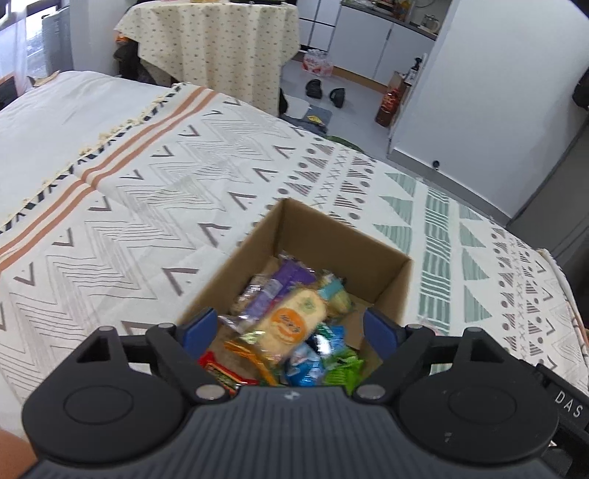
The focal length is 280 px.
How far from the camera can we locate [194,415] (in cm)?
4.9

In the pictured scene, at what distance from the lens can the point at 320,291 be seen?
0.889 ft

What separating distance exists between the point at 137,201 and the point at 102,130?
275 millimetres

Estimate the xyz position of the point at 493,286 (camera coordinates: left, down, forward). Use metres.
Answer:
(-0.374, 0.074, 0.397)

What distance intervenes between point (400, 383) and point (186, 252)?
0.312 meters

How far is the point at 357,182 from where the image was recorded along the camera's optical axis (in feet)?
1.605

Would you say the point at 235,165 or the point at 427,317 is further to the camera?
the point at 235,165

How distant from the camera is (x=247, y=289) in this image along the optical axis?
28.1 cm

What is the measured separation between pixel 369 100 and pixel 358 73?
0.494 meters

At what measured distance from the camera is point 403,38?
1.727 metres

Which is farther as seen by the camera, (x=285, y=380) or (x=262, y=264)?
(x=262, y=264)

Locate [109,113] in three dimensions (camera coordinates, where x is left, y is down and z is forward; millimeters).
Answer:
(443, -322, 502)

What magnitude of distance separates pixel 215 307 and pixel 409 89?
1695 mm

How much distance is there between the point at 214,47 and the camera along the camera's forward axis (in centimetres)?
58.9

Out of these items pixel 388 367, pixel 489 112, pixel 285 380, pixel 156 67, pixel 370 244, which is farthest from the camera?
pixel 489 112

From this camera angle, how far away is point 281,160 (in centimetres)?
49.9

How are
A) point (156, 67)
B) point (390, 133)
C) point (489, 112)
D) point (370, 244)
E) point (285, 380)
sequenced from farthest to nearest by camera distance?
point (390, 133) > point (489, 112) > point (156, 67) > point (370, 244) > point (285, 380)

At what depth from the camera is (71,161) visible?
0.386 m

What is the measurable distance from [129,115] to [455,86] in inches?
55.00

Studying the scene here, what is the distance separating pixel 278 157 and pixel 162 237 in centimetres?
27.1

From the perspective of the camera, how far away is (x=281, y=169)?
48.4 cm

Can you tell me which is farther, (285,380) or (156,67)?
(156,67)

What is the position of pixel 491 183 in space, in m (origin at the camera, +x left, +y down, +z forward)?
(-1.181, -0.366, 1.261)
